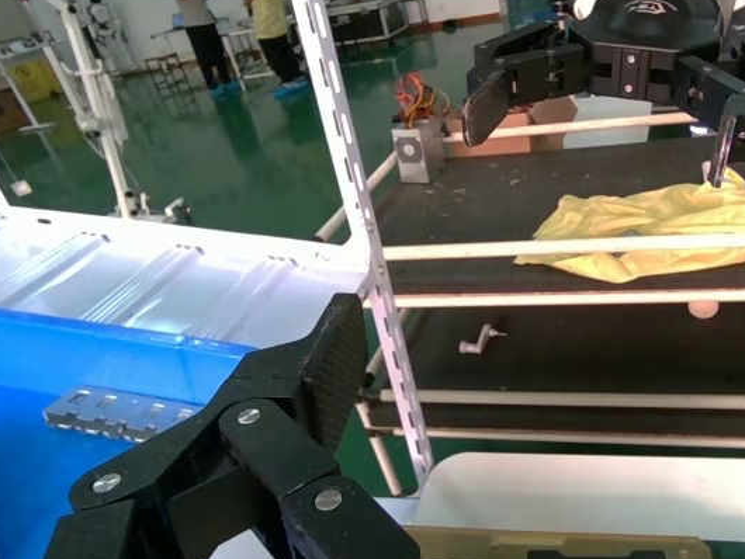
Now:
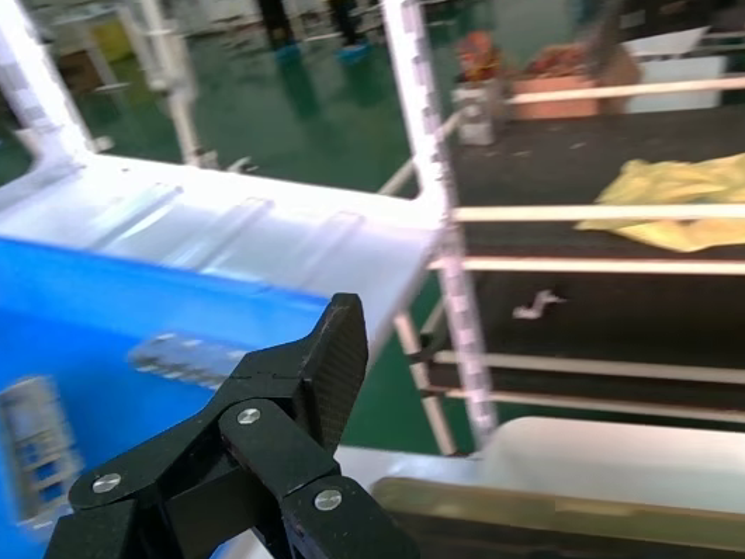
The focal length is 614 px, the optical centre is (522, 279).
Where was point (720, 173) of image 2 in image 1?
[649, 206]
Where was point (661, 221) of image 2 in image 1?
[595, 253]
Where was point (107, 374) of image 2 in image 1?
[20, 434]
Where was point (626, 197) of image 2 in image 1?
[561, 231]
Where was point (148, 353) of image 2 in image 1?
[67, 408]
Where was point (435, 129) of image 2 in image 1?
[358, 176]
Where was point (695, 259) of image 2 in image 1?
[628, 289]
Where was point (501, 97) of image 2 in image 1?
[438, 135]
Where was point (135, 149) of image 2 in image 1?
[62, 190]
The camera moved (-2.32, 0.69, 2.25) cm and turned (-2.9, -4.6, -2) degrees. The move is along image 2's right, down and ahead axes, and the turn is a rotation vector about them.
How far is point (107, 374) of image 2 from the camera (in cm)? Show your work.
Same point in image 1: (20, 434)
Lens distortion: too large to triangulate
Depth by eye ≈ 46.6 cm
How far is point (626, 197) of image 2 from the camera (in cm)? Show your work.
Same point in image 1: (561, 231)
Lens distortion: small
Corrected for the turn = (561, 231) rotated by (2.9, 4.6, 2) degrees = (613, 201)
Parallax in x = 613 - 626 = -13 px
Pixels from centre = 613 - 522 = 91 px
Depth = (focal length × move right - pixels from centre × move ahead) / parallax = (614 × (-2.32) - 91 × 2.25) / (-13) = (-1424.48 - 204.75) / (-13) = -1629.23 / (-13) = 125.3 cm
